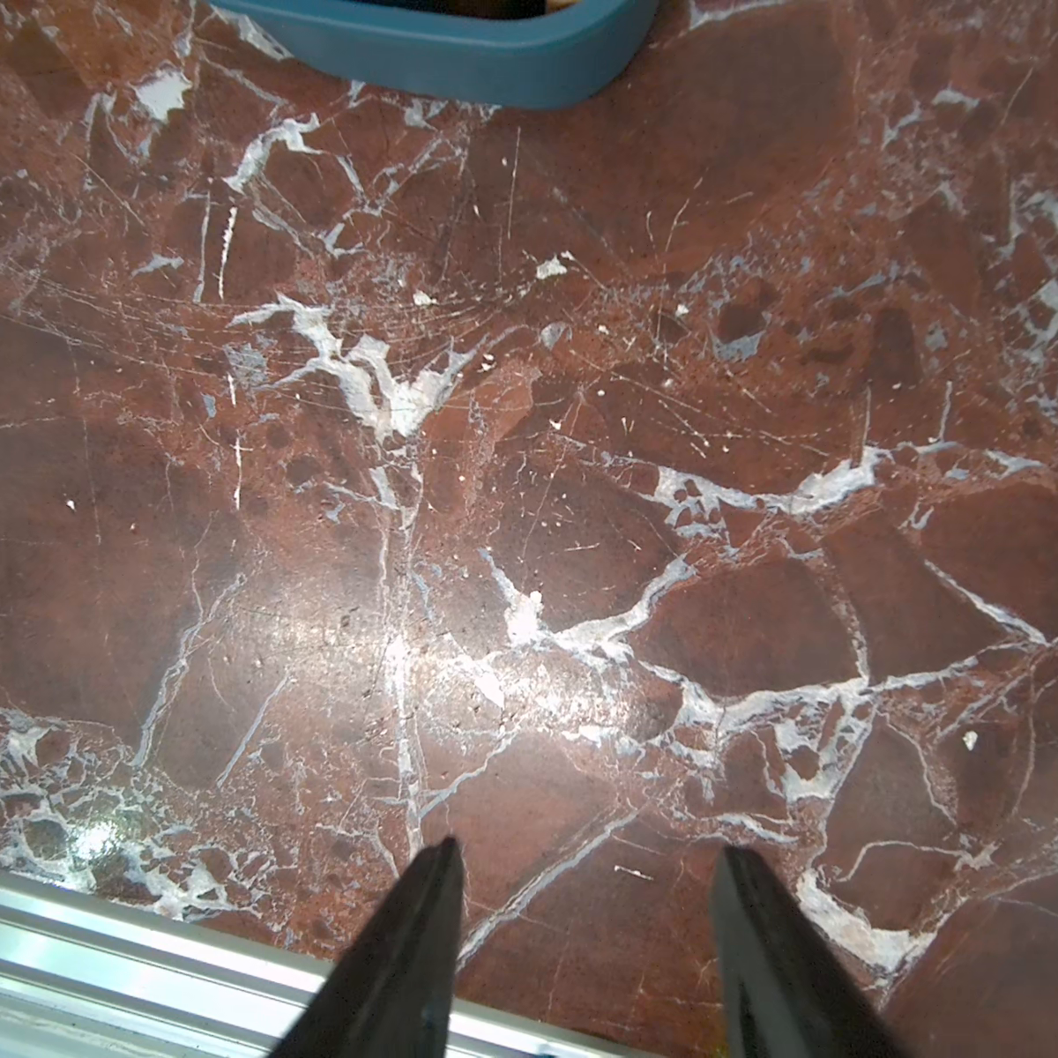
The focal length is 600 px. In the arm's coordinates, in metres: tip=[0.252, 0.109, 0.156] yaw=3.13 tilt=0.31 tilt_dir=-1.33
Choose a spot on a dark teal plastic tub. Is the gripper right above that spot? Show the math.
Dark teal plastic tub: at (535, 63)
Spot straight below the gripper: (617, 600)
Error right in the image ≈ -0.023 m
Error up in the image ≈ 0.158 m
Image right, in the arm's axes = (cos(yaw), sin(yaw)) = (cos(3.13), sin(3.13)) = (-1.000, 0.012)
Image up, in the arm's axes = (-sin(yaw), cos(yaw)) = (-0.012, -1.000)
Move = error right × image right + error up × image up = -0.023 × (-1.000, 0.012) + 0.158 × (-0.012, -1.000) = (0.021, -0.158) m
Target = tip + move = (0.252, 0.109) + (0.021, -0.158) = (0.273, -0.049) m
Length of the move = √(0.021² + (-0.158)²) = 0.159 m
Lined up (within 0.02 m)? 0.159 ≥ 0.02, so no
